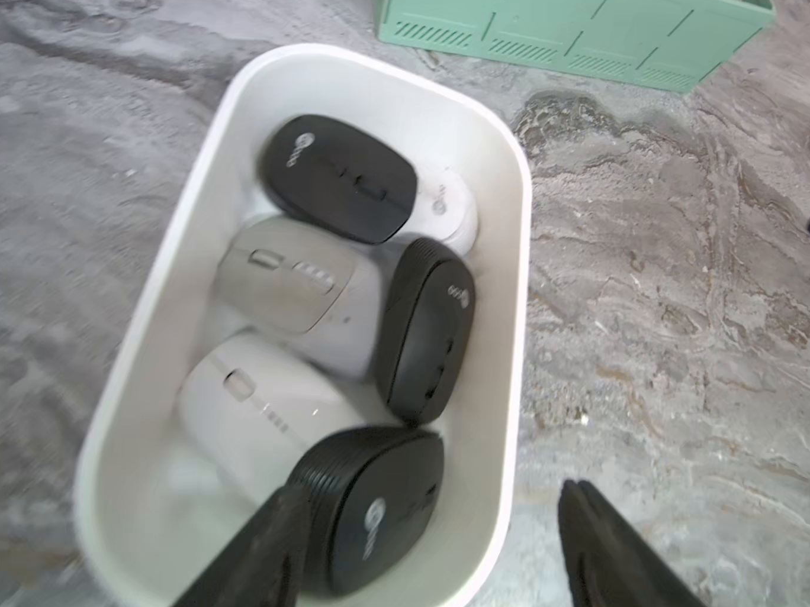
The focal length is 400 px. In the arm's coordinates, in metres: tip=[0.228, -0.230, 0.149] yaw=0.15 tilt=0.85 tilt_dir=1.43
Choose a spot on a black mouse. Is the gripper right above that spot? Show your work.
Black mouse: pixel (385, 498)
Where the gripper would land: (376, 465)
Offset right in the picture ≈ 0.006 m
Offset up in the picture ≈ -0.012 m
Picture right, in the arm's axes = (cos(yaw), sin(yaw)) = (cos(0.15), sin(0.15)) = (0.989, 0.149)
Picture up, in the arm's axes = (-sin(yaw), cos(yaw)) = (-0.149, 0.989)
Move = offset right × picture right + offset up × picture up = 0.006 × (0.989, 0.149) + (-0.012) × (-0.149, 0.989) = (0.008, -0.011) m
New position = tip + move = (0.228, -0.230) + (0.008, -0.011) = (0.236, -0.241) m
Distance to move = √(0.008² + (-0.011)²) = 0.014 m
Lined up (within 0.02 m)? 0.014 < 0.02, so yes
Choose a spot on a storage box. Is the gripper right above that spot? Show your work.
Storage box: pixel (518, 277)
Where the gripper would land: (376, 465)
Offset right in the picture ≈ 0.070 m
Offset up in the picture ≈ 0.082 m
Picture right, in the arm's axes = (cos(yaw), sin(yaw)) = (cos(0.15), sin(0.15)) = (0.989, 0.149)
Picture up, in the arm's axes = (-sin(yaw), cos(yaw)) = (-0.149, 0.989)
Move = offset right × picture right + offset up × picture up = 0.070 × (0.989, 0.149) + 0.082 × (-0.149, 0.989) = (0.057, 0.092) m
New position = tip + move = (0.228, -0.230) + (0.057, 0.092) = (0.285, -0.138) m
Distance to move = √(0.057² + 0.092²) = 0.108 m
Lined up (within 0.02 m)? 0.108 ≥ 0.02, so no
